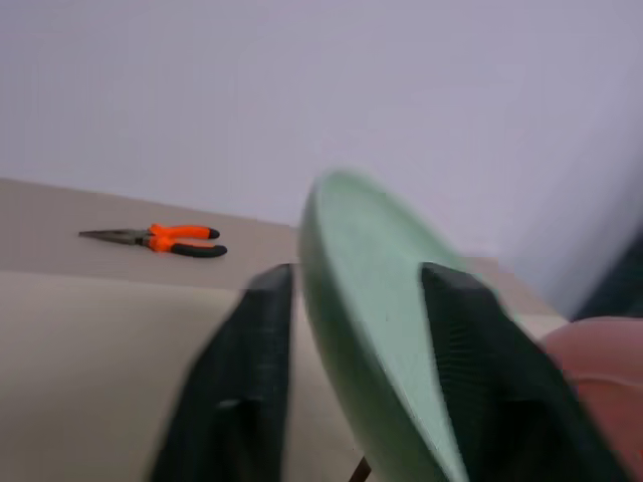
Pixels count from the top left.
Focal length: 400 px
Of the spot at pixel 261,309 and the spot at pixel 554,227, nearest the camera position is the spot at pixel 261,309.
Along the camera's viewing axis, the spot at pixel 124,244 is 443mm out.
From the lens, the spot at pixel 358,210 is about 237mm away.
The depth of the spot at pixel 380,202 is 262mm.
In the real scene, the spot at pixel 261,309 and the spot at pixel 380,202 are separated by 198mm, point to point.
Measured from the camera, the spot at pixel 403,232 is 263mm away.
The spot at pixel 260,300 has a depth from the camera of 77mm.
